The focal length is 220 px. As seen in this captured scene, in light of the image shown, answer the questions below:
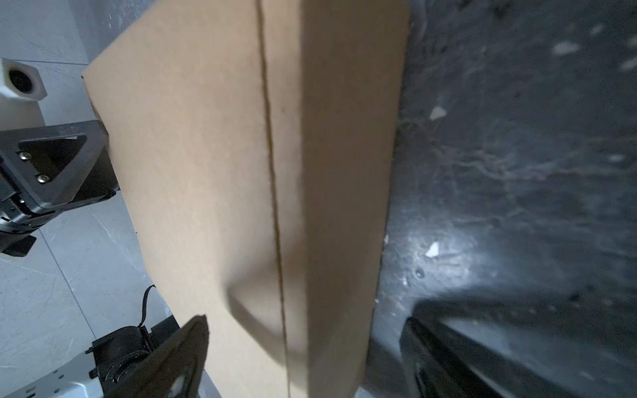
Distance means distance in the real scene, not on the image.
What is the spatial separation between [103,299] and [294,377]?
0.776 metres

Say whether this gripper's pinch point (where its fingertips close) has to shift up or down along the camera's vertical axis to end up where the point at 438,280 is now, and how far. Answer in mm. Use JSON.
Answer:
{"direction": "up", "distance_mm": 22}

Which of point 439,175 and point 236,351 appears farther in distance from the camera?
point 236,351

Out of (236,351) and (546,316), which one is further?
(236,351)

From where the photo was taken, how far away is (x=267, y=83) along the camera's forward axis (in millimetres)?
45

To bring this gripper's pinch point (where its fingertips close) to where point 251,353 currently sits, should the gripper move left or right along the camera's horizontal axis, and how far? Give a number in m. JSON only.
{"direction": "left", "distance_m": 0.026}

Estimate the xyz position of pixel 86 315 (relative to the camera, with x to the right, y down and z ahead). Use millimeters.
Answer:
(-574, 282, 580)

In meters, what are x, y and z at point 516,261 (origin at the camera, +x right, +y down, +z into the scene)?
(0.062, 0.017, 0.066)

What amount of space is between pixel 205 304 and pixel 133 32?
129 millimetres

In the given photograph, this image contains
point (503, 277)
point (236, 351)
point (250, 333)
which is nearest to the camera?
point (503, 277)

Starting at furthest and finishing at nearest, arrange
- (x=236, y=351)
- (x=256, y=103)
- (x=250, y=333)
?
(x=236, y=351) → (x=250, y=333) → (x=256, y=103)

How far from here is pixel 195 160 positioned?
7.9 cm

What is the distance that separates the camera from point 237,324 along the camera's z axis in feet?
0.338

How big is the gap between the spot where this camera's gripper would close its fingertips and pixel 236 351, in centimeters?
4.9

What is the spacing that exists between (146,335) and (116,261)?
30.2cm

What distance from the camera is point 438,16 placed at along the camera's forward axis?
62mm

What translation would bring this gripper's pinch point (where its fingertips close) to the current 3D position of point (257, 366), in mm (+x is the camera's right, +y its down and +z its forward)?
(-23, 19, 5)

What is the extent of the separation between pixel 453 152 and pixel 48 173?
0.298m

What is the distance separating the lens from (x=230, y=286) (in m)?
0.096

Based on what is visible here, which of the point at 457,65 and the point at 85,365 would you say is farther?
the point at 85,365

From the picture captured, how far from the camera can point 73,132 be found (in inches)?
7.65

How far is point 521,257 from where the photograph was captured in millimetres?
65

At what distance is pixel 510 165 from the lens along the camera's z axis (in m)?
0.061

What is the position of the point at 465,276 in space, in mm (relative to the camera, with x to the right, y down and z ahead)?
(55, 25, 77)

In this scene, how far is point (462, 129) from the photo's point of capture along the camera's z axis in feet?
0.216

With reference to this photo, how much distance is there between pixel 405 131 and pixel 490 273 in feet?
0.167
